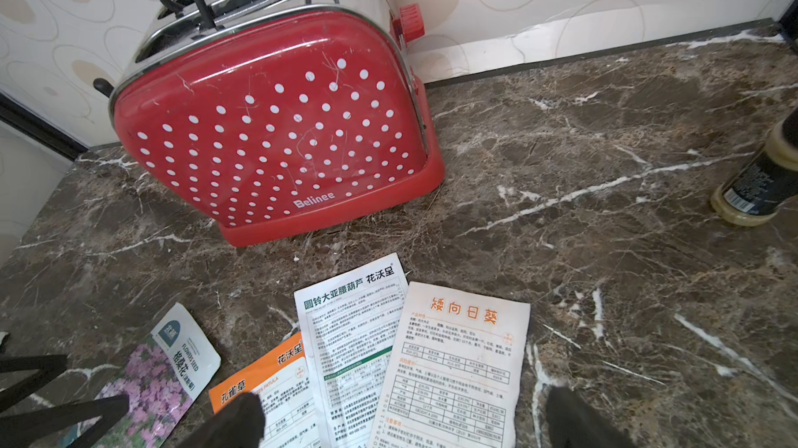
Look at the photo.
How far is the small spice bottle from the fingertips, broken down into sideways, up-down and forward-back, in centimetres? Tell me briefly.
Should be 26.5 centimeters to the right, 1.2 centimeters up and 15.2 centimeters forward.
